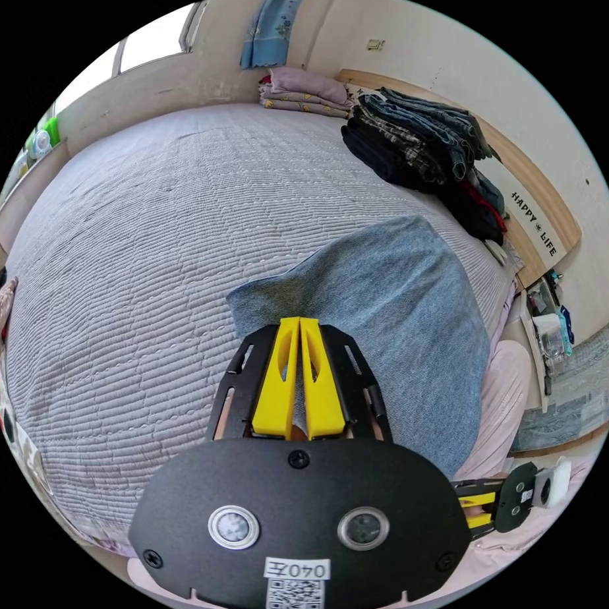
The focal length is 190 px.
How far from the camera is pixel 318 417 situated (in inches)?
2.46

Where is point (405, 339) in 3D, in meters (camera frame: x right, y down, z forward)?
(0.102, 0.035, 0.169)

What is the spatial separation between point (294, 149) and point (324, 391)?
2.123 ft

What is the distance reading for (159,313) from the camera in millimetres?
167

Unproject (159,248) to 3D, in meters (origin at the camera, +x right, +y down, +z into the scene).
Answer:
(-0.202, -0.081, 0.206)

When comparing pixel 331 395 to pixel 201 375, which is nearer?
pixel 331 395

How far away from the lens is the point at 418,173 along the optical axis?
464 millimetres

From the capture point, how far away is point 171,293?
18.1 centimetres

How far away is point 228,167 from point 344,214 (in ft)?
0.95

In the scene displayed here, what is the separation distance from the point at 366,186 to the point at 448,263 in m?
0.32

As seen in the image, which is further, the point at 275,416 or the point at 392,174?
the point at 392,174

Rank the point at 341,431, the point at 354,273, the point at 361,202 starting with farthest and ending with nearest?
the point at 361,202
the point at 354,273
the point at 341,431

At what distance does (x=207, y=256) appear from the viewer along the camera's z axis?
0.21m

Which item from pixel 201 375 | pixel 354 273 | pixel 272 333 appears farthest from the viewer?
pixel 354 273

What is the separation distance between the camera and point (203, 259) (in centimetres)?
21.1

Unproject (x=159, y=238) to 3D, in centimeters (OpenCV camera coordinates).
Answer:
(-21.2, -9.9, 21.4)

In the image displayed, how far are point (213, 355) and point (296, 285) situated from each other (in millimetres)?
106

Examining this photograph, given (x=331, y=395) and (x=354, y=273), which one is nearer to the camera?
(x=331, y=395)

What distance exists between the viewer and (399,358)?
0.16m

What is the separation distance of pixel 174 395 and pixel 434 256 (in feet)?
1.15

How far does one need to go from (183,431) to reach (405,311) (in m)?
0.25

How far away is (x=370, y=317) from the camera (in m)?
0.18

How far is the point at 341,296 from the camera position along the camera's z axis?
7.27 inches
